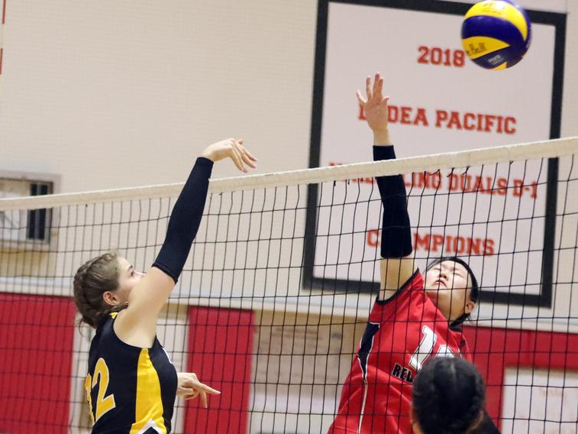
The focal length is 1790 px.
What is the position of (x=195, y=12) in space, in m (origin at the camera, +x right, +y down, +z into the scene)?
(-0.72, -1.58, 13.89)

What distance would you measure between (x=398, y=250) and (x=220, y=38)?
7.93 m

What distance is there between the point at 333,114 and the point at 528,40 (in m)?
6.26

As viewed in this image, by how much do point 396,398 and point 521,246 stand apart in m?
8.04

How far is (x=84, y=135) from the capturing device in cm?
1354

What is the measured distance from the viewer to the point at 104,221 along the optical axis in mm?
13370

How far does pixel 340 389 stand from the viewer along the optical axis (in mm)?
13976

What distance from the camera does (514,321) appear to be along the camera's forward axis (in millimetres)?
13793

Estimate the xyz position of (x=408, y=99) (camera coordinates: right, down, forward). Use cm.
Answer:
(94, -92, 1412)

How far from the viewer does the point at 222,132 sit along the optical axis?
13782mm

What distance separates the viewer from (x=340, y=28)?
14.1 m

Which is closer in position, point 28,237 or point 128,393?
point 128,393

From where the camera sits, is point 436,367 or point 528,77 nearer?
point 436,367

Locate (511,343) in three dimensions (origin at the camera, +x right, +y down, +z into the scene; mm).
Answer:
(1673, 948, 13441)

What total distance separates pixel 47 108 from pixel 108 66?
57 centimetres

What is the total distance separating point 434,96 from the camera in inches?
557

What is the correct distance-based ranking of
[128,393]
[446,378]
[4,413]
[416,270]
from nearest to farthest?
[446,378], [128,393], [416,270], [4,413]

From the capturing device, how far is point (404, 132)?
46.2 ft

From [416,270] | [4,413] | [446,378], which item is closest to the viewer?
[446,378]

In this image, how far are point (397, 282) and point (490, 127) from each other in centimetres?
808

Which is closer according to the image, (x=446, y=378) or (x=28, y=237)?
(x=446, y=378)

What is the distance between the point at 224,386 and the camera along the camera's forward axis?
1323 centimetres

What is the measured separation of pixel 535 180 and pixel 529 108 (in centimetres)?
60
